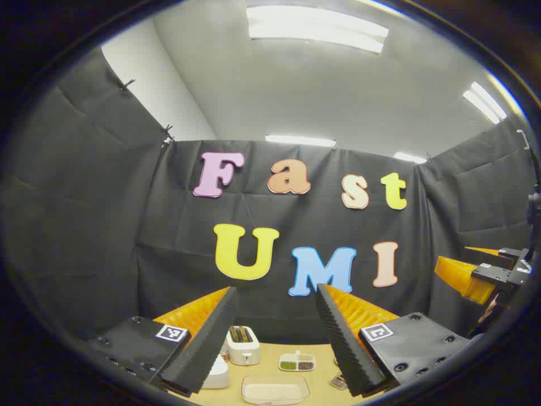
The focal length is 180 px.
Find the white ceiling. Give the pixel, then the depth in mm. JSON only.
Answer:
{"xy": [338, 96], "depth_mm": 1820}

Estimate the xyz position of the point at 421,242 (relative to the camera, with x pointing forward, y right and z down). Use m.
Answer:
(0.784, 0.915, 0.273)

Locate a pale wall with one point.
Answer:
(153, 84)

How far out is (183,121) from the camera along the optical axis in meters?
2.133

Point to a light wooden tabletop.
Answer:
(267, 358)

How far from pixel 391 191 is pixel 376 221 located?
24.6 centimetres

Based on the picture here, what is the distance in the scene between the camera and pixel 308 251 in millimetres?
902

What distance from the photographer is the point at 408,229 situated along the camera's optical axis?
0.863m

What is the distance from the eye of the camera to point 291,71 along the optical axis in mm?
1623

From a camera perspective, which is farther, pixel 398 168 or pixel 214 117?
pixel 214 117

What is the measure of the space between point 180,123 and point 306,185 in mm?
2156

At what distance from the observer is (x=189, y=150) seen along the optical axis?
46.15 inches

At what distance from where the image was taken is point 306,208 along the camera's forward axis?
0.973m

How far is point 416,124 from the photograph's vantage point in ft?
5.521

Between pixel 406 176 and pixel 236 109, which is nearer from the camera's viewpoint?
pixel 406 176

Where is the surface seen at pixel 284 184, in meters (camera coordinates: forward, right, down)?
(1.039, 0.083, -0.125)

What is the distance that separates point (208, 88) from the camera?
2048 millimetres

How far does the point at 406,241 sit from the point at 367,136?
2240 millimetres

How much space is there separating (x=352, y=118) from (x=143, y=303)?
3.226m

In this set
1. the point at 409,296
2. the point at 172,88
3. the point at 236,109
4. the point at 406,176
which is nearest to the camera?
the point at 409,296
